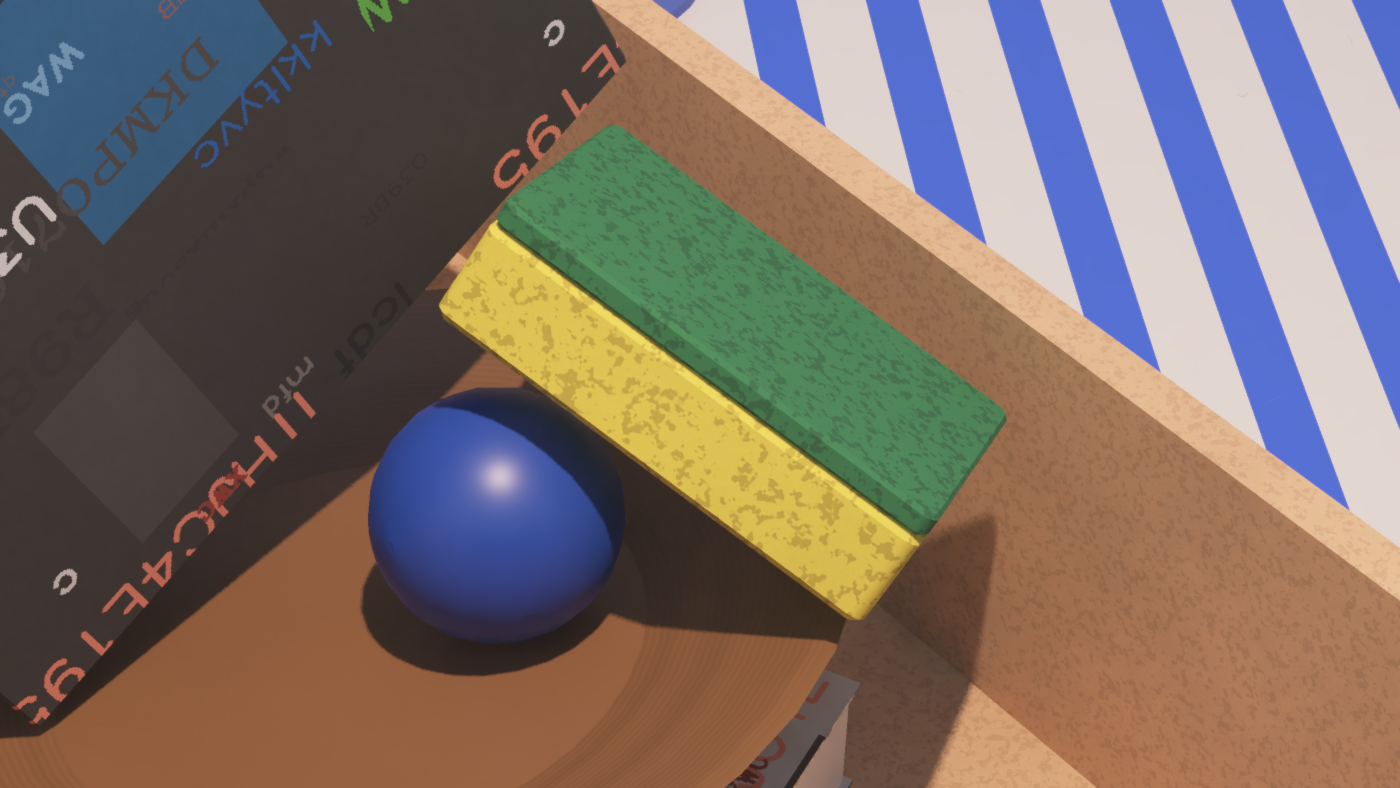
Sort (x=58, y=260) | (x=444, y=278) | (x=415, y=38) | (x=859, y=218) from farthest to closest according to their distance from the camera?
(x=444, y=278) → (x=859, y=218) → (x=415, y=38) → (x=58, y=260)

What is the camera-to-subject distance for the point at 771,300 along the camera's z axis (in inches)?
29.65

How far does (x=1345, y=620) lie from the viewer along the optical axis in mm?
727

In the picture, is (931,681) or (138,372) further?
(931,681)

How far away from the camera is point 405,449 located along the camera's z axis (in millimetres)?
753

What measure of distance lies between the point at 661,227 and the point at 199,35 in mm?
111

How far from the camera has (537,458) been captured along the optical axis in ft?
2.45

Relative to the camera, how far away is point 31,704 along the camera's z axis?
0.76 meters

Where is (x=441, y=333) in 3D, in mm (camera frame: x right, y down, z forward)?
(-63, -15, 858)

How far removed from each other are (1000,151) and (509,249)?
0.32 metres

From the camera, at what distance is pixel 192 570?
2.673 feet

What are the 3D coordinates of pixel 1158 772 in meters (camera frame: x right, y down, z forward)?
(0.105, 0.087, 0.804)

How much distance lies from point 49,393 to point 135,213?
42 mm

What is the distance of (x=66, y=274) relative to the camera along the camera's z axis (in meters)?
0.71

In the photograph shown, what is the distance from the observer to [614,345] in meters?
0.72

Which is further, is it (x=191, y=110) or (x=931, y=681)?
(x=931, y=681)

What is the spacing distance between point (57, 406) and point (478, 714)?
4.46 inches
